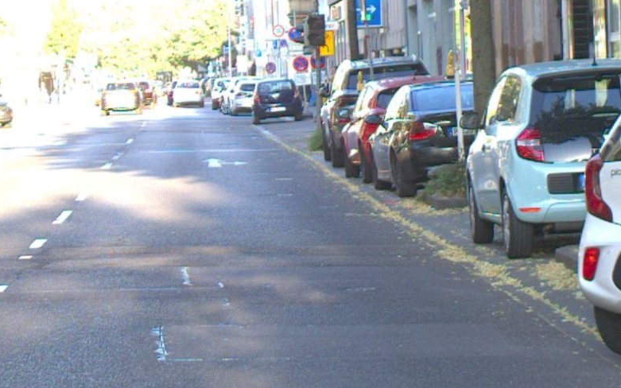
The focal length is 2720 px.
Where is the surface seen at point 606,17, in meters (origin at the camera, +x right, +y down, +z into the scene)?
(4.97, -2.95, 46.01)

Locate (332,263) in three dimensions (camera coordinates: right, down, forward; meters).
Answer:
(0.18, 0.56, 22.44)

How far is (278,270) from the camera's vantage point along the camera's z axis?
21721mm

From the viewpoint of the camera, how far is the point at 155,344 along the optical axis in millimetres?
15668

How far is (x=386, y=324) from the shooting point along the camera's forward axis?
55.6 feet

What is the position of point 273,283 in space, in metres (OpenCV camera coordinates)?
(-0.27, 0.66, 20.23)

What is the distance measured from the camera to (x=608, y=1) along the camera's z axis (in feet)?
151

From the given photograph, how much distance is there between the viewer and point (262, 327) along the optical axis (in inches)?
660

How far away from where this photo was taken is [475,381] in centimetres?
1371

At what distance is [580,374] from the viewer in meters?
14.0

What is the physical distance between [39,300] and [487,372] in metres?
5.42

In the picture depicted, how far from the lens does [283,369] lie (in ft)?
47.4

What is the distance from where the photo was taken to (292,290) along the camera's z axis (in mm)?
19308
